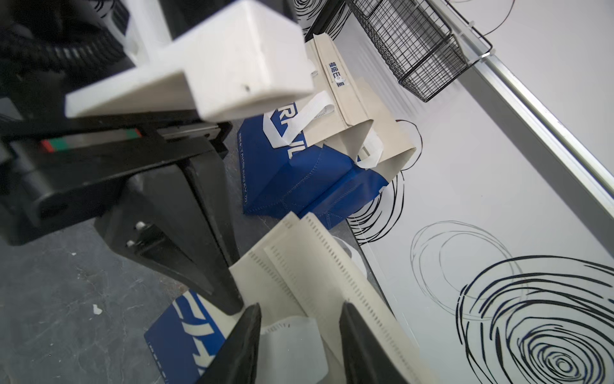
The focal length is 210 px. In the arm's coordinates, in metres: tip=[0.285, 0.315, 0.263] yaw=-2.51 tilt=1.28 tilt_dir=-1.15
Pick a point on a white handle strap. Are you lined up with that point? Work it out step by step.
White handle strap: at (320, 106)
Spot straight below the gripper: (281, 322)
Gap right in the image: about 0.036 m
Gap up in the image: about 0.242 m
Image right, in the arm's axes = (cos(yaw), sin(yaw)) = (cos(-2.51), sin(-2.51)) = (-0.807, -0.590)
Image up, in the arm's axes = (-sin(yaw), cos(yaw)) = (0.590, -0.807)
Move = gap right * image right + gap up * image up = 0.036 * (-0.807, -0.590) + 0.242 * (0.590, -0.807) = (0.114, -0.217) m
Target = tip + move = (0.285, 0.315) + (0.114, -0.217) = (0.399, 0.098) m
Distance to move = sqrt(0.114^2 + (-0.217)^2) = 0.245 m
Lined up (within 0.02 m)? 0.245 >= 0.02, so no
